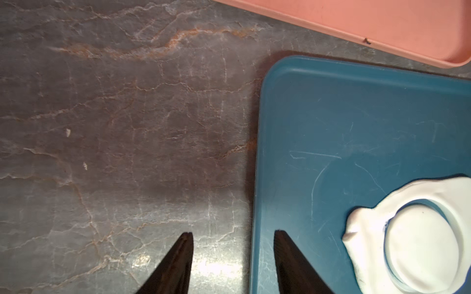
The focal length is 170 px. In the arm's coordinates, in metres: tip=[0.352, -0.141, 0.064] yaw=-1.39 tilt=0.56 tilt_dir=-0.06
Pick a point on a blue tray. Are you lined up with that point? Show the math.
Blue tray: at (331, 114)
Spot straight below the gripper: (225, 210)
Offset right in the picture ≈ 0.101 m
Offset up in the picture ≈ 0.082 m
Picture right, in the arm's axes = (cos(yaw), sin(yaw)) = (cos(-1.39), sin(-1.39)) = (0.180, -0.984)
Picture up, in the arm's axes = (-sin(yaw), cos(yaw)) = (0.984, 0.180)
Move = offset right × picture right + offset up × picture up = 0.101 × (0.180, -0.984) + 0.082 × (0.984, 0.180) = (0.099, -0.085) m
Target = tip + move = (0.352, -0.141) + (0.099, -0.085) = (0.451, -0.226) m
Distance to move = √(0.099² + (-0.085)²) = 0.130 m
Lined up (within 0.02 m)? 0.130 ≥ 0.02, so no
